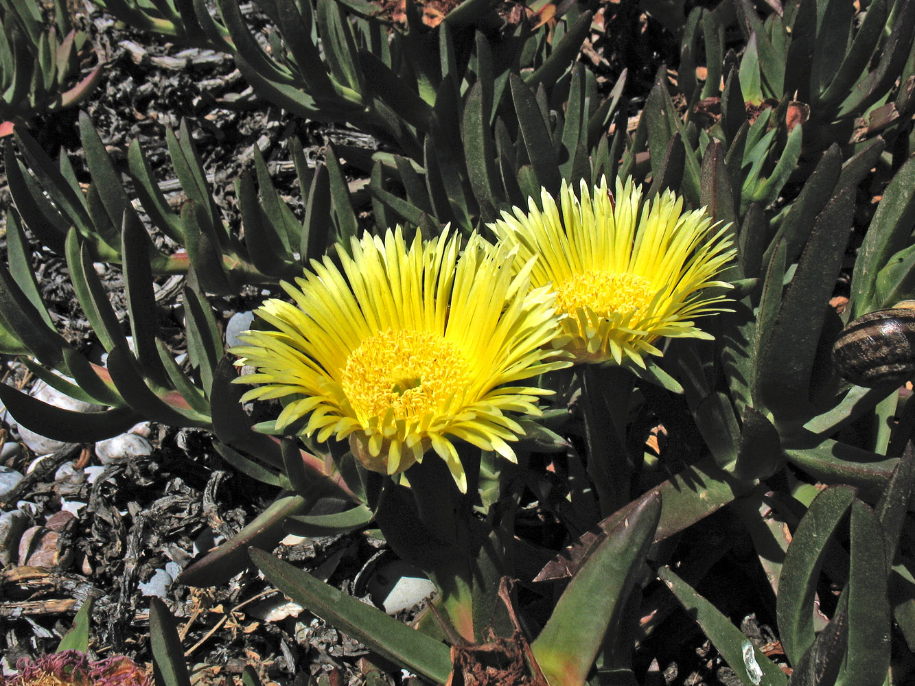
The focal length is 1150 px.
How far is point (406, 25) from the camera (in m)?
0.39
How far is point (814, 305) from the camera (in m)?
0.27
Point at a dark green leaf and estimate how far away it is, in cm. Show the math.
Position in the image: (801, 313)
Opposite edges: (771, 408), (848, 188)
Size in the image = √((848 − 771)² + (408 − 188)²) = 233 px
True size ≈ 5.5 cm
Depth = focal length × true size / size in the image = 1150 × 5.5 / 233 = 27.1 cm
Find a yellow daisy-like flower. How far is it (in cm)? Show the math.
Position in the image: (407, 348)
Opposite edges: (242, 362), (555, 332)
Size in the image = √((555 − 242)² + (362 − 332)²) = 314 px
True size ≈ 7.6 cm
Depth = focal length × true size / size in the image = 1150 × 7.6 / 314 = 27.8 cm
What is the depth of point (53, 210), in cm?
37.0
